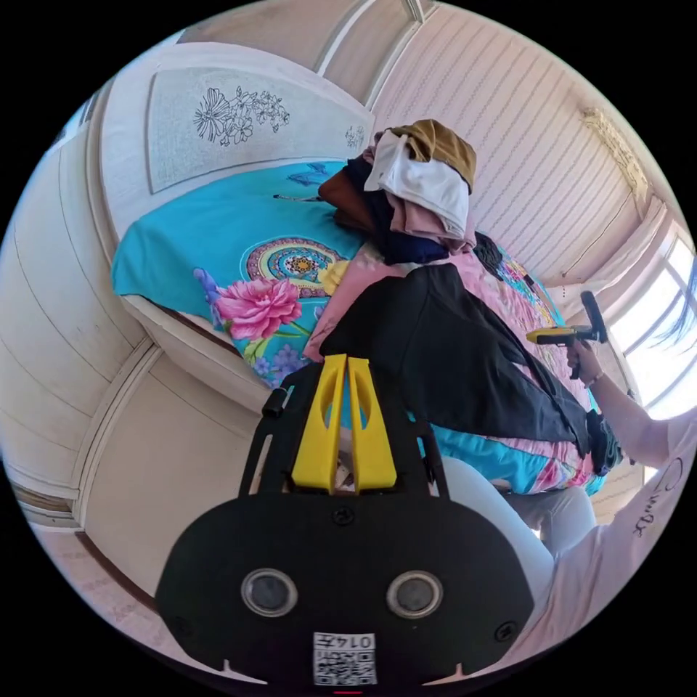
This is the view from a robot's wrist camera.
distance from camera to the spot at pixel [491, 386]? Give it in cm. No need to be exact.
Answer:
38
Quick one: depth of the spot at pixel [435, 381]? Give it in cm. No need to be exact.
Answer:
35
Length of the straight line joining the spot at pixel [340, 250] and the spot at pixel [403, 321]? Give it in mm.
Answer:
281
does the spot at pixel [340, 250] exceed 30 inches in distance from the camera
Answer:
no
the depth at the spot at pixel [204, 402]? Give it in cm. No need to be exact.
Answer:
76
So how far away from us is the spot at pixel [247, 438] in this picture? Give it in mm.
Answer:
775
